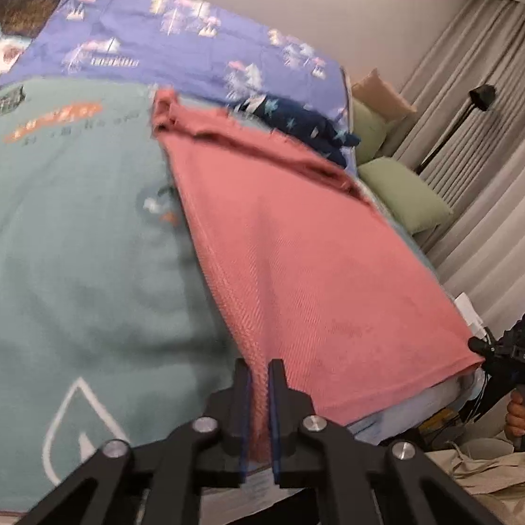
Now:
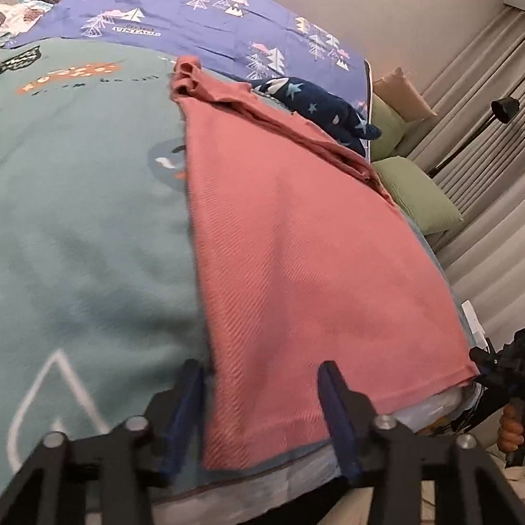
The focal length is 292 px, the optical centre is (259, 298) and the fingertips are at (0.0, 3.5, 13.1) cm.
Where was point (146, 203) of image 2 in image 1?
[140, 245]
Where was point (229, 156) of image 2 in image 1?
[211, 189]
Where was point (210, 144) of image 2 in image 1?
[193, 179]
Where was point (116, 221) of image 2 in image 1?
[116, 264]
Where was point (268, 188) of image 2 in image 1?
[252, 213]
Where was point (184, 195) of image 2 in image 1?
[172, 234]
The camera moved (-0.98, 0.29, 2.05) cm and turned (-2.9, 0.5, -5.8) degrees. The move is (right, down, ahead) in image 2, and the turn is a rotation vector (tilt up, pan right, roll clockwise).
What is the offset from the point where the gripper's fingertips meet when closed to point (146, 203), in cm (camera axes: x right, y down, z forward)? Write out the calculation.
Same point in image 1: (140, 245)
Lens distortion: too large to triangulate
Estimated depth ≈ 14.2 cm
Right of the camera ≈ -6.1 cm
Down from the camera ≈ -5.0 cm
From the fingertips = (right, down, depth) - fingertips = (-6.1, -5.0, 14.2) - (0.0, 3.5, 13.1) = (-6.1, -8.5, 1.1) cm
Would closing now pinch that exact spot? no
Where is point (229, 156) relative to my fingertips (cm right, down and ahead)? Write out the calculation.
Same point in image 1: (211, 189)
Lens distortion: too large to triangulate
Estimated depth ≈ 20.3 cm
Right of the camera ≈ -2.3 cm
Down from the camera ≈ -10.8 cm
From the fingertips = (right, down, depth) - fingertips = (-2.3, -10.8, 20.3) - (0.0, 3.5, 13.1) = (-2.3, -14.3, 7.2) cm
Would closing now pinch that exact spot? no
